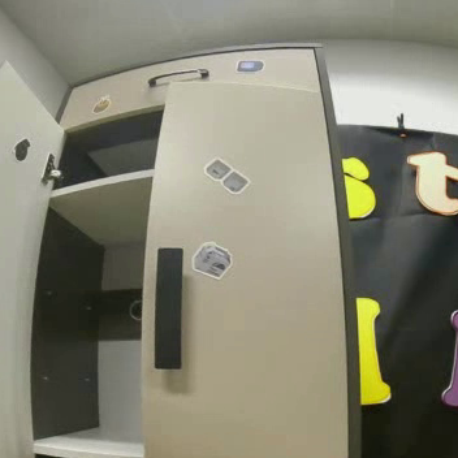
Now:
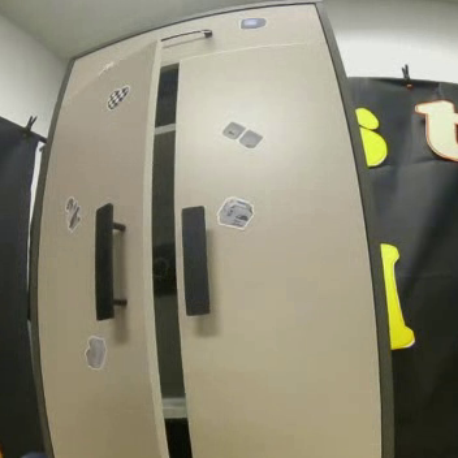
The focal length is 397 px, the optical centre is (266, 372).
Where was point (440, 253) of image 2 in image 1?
[421, 308]
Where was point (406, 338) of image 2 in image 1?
[381, 394]
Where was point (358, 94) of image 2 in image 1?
[350, 142]
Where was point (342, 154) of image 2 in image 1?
[325, 200]
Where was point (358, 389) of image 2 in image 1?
[326, 441]
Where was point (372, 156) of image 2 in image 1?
[357, 206]
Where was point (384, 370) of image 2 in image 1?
[353, 423]
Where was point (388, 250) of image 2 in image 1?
[367, 304]
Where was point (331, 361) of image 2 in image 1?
[298, 416]
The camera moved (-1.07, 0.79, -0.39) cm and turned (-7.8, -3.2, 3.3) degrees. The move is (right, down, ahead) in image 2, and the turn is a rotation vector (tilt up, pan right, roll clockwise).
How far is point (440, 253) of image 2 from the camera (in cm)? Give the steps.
Same point in image 1: (421, 308)
Lens distortion: too large to triangulate
Depth by eye: about 92.3 cm
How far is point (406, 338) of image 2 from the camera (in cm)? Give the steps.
Same point in image 1: (381, 394)
Lens distortion: too large to triangulate
Depth by eye: about 95.2 cm
